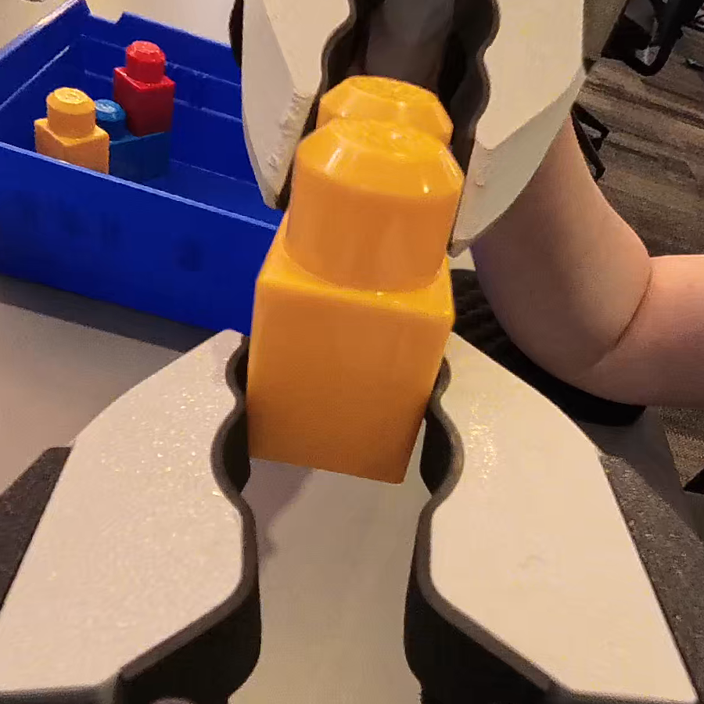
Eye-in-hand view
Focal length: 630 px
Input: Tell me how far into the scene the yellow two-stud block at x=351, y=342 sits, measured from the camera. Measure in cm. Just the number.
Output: 10.2
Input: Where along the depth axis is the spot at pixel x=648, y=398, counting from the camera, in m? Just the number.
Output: 0.437
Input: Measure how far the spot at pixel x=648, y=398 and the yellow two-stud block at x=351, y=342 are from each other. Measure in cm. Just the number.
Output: 39.3
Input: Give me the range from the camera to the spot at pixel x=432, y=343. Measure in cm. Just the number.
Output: 10.2
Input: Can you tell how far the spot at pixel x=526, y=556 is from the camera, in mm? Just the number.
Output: 77
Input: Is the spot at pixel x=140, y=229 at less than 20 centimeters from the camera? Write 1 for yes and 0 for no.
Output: 0
